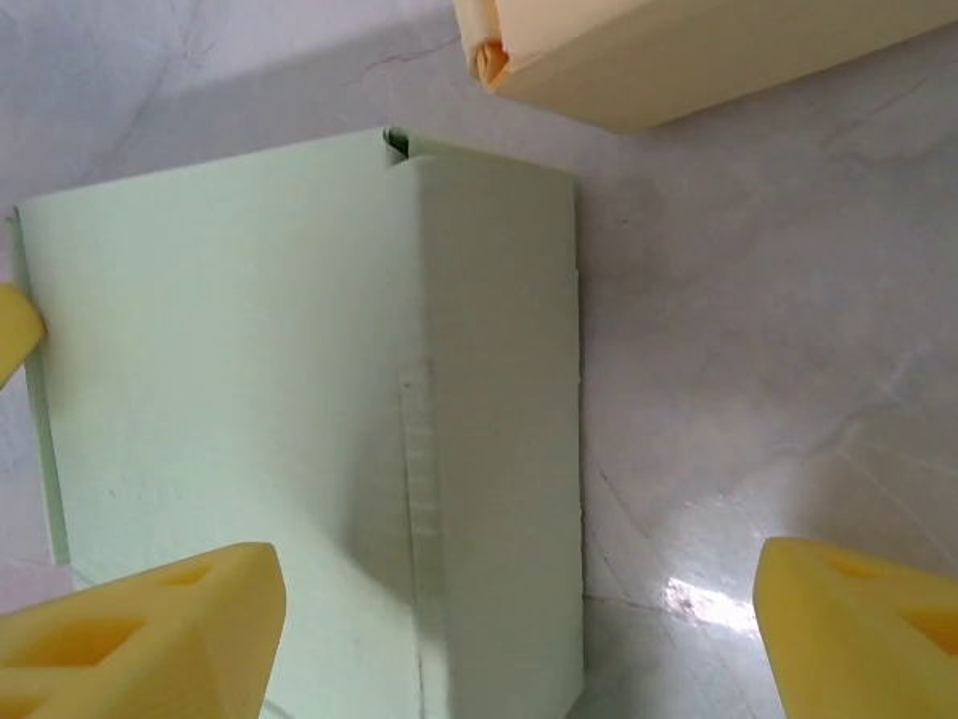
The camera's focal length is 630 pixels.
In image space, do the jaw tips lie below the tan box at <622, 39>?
Yes.
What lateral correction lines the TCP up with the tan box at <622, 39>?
From here, 1.0 centimetres right.
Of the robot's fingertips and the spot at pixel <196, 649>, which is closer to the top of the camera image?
The robot's fingertips are closer to the top edge than the spot at pixel <196, 649>.
